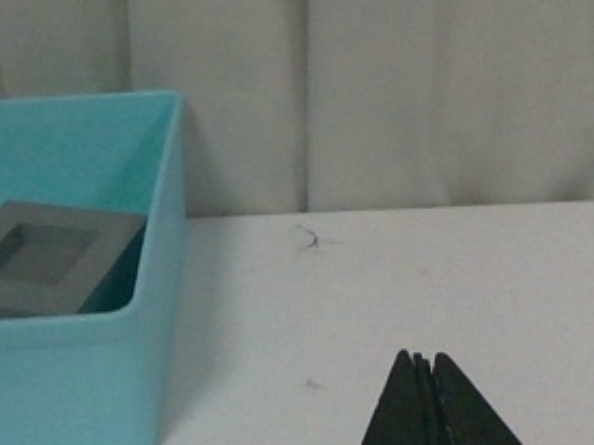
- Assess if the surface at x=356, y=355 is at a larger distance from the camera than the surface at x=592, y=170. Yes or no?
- No.
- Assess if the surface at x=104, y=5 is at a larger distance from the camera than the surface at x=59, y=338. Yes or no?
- Yes.
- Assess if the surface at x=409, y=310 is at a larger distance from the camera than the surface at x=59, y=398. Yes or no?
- Yes.
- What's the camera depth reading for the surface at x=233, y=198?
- 61.3 cm.
